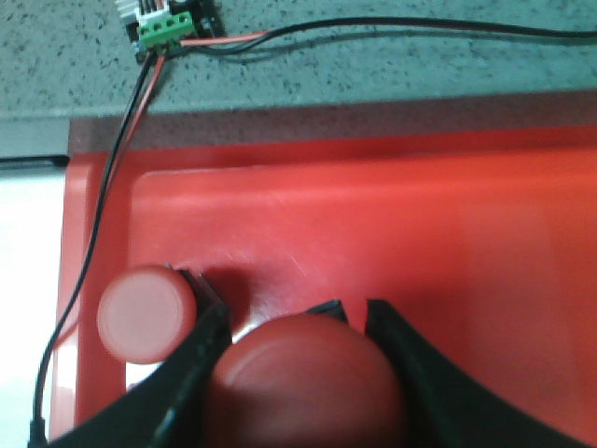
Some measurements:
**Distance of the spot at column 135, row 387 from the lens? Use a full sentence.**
Relative to the camera, the spot at column 135, row 387 sits at a depth of 3.1 in.

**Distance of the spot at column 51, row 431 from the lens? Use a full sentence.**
Relative to the camera, the spot at column 51, row 431 sits at a depth of 8.5 in.

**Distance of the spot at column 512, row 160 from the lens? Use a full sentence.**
Relative to the camera, the spot at column 512, row 160 sits at a depth of 10.4 in.

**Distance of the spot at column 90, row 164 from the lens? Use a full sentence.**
Relative to the camera, the spot at column 90, row 164 sits at a depth of 9.6 in.

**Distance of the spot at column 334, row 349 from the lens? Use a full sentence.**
Relative to the camera, the spot at column 334, row 349 sits at a depth of 3.2 in.

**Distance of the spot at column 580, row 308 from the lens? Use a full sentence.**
Relative to the camera, the spot at column 580, row 308 sits at a depth of 9.6 in.

